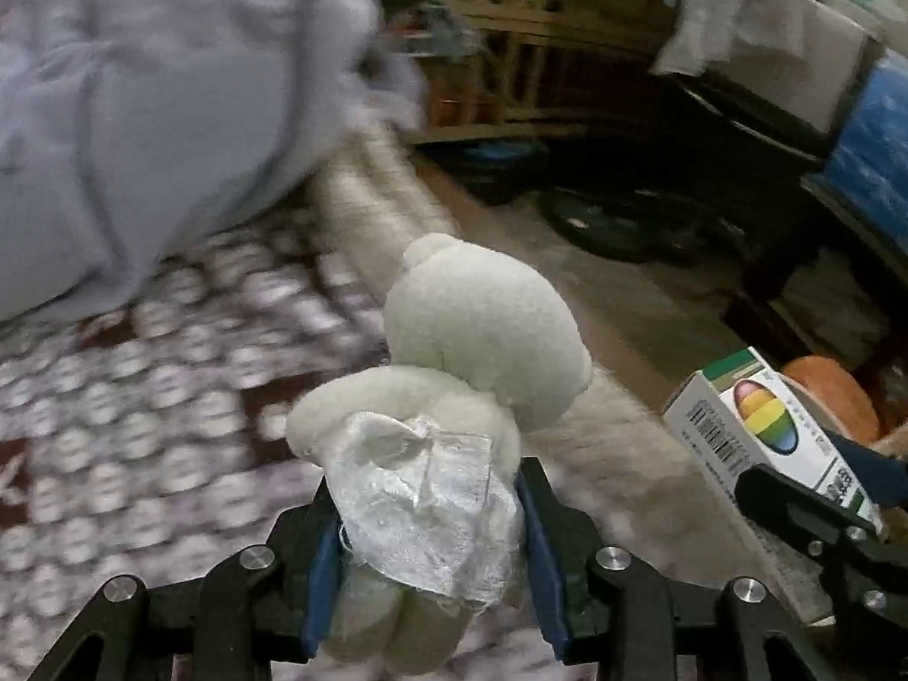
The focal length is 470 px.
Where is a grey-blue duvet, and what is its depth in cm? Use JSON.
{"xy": [80, 115], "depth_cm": 20.2}
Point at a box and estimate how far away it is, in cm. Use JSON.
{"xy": [774, 427], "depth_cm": 12.8}
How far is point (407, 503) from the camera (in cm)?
9.0
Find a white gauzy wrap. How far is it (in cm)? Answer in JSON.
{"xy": [434, 517], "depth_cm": 8.9}
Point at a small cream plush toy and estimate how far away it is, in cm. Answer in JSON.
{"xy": [478, 334], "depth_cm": 10.8}
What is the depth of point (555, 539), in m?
0.084
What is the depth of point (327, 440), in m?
0.099
